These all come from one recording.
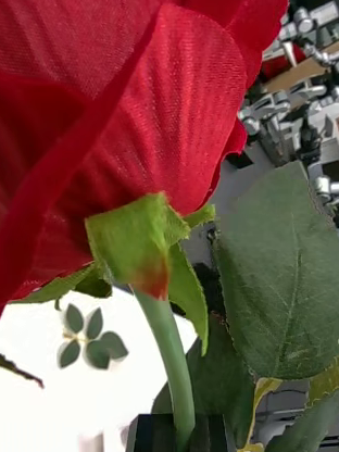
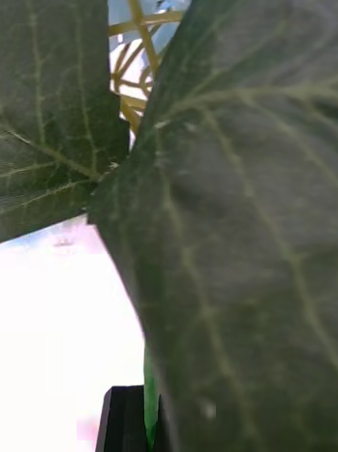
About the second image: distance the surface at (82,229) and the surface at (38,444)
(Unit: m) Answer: 0.19 m.
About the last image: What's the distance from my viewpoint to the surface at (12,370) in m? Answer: 0.34 m.
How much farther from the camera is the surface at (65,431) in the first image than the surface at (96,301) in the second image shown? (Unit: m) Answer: 0.22 m.
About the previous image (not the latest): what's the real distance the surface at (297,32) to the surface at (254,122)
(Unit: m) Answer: 1.69 m.
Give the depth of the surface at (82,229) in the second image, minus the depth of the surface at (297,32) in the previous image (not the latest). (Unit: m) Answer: -2.02 m.
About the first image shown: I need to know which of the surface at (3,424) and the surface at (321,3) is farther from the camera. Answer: The surface at (321,3).
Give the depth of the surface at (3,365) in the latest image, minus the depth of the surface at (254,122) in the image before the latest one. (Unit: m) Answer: -3.73 m.
